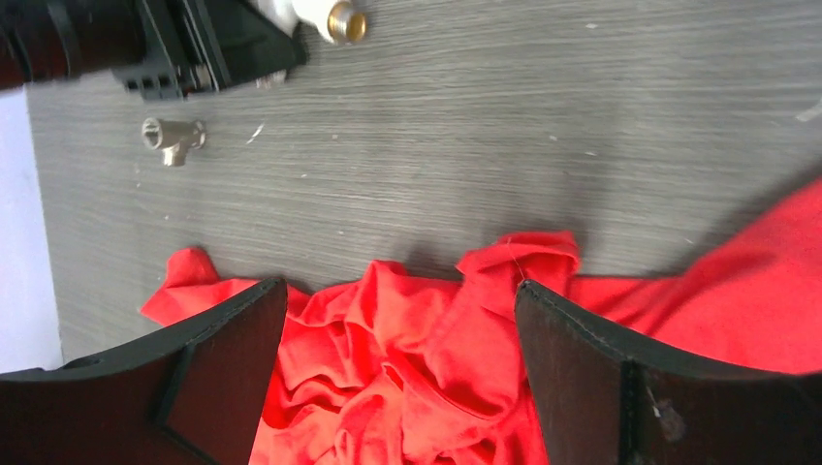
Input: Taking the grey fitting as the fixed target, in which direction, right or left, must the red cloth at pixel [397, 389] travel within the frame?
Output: left
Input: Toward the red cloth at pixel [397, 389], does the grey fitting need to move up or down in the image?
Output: down
